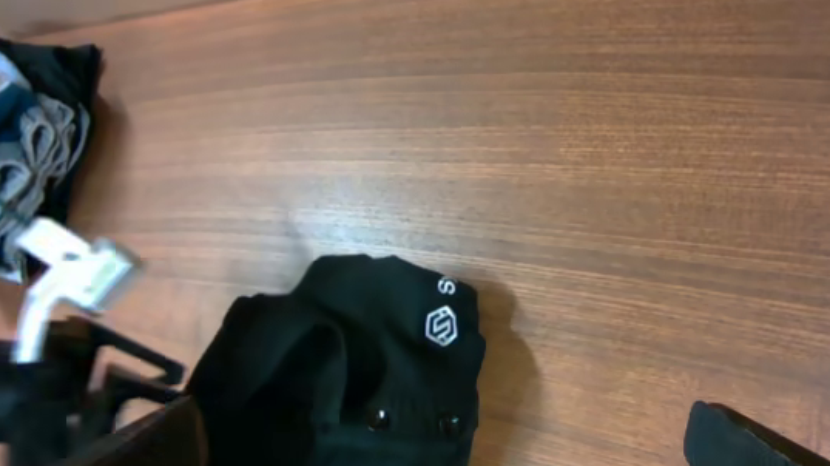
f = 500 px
Prompt: Whether the black garment at 335,457 is to the gripper's right.
Response: No.

Prompt: From the wrist camera's point of view, how high or low is the black garment at 335,457 relative to the gripper's aim? Give it in inches.
Response: Down: 6.5 inches.

